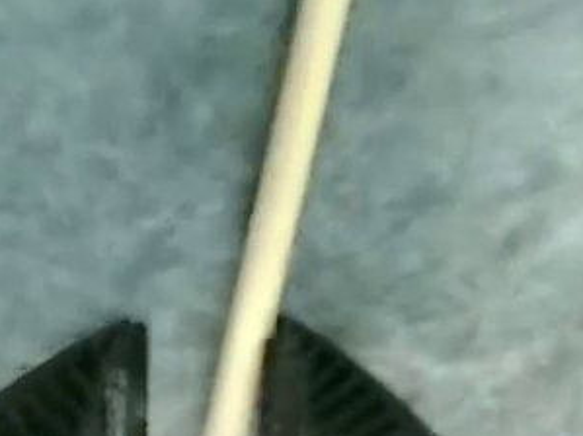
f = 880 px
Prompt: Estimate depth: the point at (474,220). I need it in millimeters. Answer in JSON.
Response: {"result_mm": 121}

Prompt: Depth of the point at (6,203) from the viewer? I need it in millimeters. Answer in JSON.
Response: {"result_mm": 110}

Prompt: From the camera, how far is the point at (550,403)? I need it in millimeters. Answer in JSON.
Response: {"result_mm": 130}

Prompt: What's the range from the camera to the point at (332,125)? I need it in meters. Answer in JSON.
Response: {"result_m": 0.114}

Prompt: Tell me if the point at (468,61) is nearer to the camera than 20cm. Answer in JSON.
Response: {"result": true}

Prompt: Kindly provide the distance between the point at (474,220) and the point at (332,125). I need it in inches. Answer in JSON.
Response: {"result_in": 0.9}

